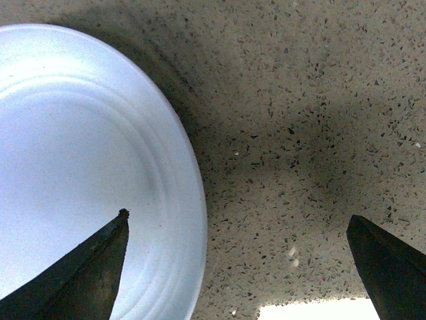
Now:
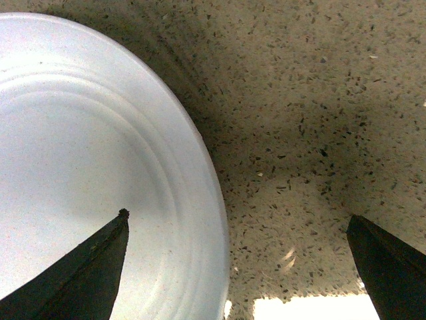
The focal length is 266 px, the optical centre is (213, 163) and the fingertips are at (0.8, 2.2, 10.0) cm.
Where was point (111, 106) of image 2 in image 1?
[108, 103]
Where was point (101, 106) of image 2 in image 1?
[99, 103]
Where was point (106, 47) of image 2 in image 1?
[101, 51]
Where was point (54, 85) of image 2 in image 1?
[55, 86]
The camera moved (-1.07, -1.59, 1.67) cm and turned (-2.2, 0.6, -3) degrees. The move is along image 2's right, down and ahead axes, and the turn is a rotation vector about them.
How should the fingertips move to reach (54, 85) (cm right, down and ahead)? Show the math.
In image 1: (55, 86)
Lens distortion: small
With the camera's turn undone = (55, 86) rotated by (2.2, -0.6, 3) degrees = (54, 66)
Parallax in y = 66 - 85 = -19 px
Pixels from centre = 66 - 163 = -97 px
Depth = (focal length * move down - pixels from centre * move ahead) / parallax = (266 * (-1.59) - (-97) * 1.67) / (-19) = (-422.94 - (-161.99)) / (-19) = -260.95 / (-19) = 13.7 cm
Right of the camera = (x - centre x) * depth / focal length = (54 - 213) * 13.7 / 266 = -8.2 cm
Down from the camera = (y - centre y) * depth / focal length = (85 - 163) * 13.7 / 266 = -4.0 cm
From the fingertips = (right, down, depth) - fingertips = (-8.2, -4.0, 13.7) - (0.8, 2.2, 10.0) = (-9.0, -6.2, 3.7) cm
Would the fingertips close on that exact spot? no
